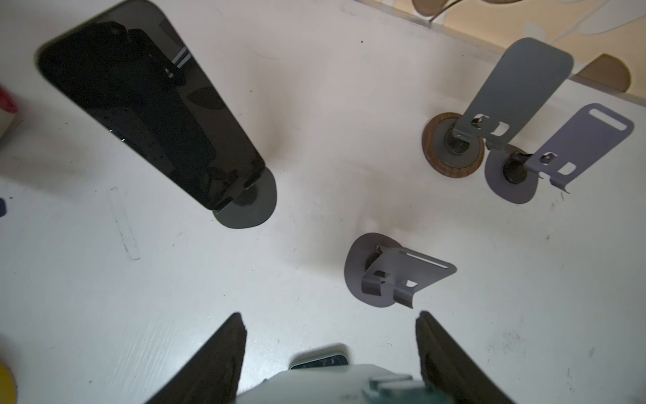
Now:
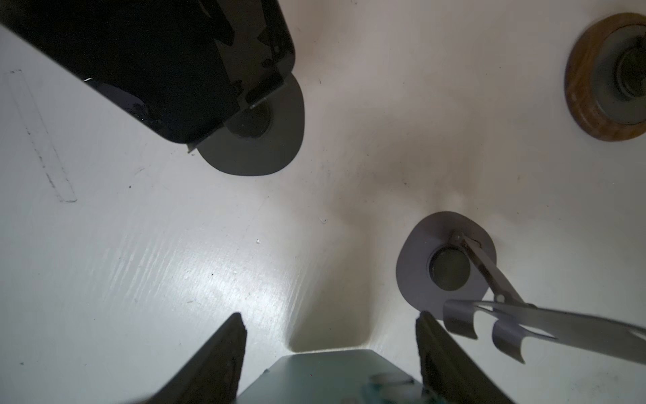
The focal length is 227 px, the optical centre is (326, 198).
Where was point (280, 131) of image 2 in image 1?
[263, 200]
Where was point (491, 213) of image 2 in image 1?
[398, 230]
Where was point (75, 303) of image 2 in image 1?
[134, 328]
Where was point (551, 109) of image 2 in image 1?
[419, 165]
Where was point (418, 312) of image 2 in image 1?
[364, 303]
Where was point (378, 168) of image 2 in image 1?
[323, 213]
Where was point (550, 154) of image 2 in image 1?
[426, 190]
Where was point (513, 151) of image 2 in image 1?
[402, 191]
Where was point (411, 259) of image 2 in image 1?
[353, 266]
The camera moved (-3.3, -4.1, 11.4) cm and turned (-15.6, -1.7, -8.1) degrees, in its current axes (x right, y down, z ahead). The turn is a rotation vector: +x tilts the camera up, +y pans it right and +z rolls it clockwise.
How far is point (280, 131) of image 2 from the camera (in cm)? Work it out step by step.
Match in image 1: (263, 200)
Lens distortion: small
With the camera's turn undone = (263, 200) rotated by (15.6, 1.7, 8.1) degrees = (273, 128)
Disparity in x = 273 − 280 = -7 px, too small to triangulate
Depth ≈ 17.0 cm
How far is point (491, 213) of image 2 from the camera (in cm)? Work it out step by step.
Match in image 1: (398, 230)
Lens distortion: small
With the camera's turn undone = (398, 230) rotated by (15.6, 1.7, 8.1) degrees = (404, 178)
Disparity in x = 404 − 491 = -87 px
Pixels from centre = 404 − 326 = 78 px
Depth = (focal length × move right − pixels from centre × move ahead) ÷ disparity = (227 × (-3.3) − 78 × 11.4) ÷ (-87) = (-749.1 − 889.2) ÷ (-87) = -1638.3 ÷ (-87) = 18.8 cm
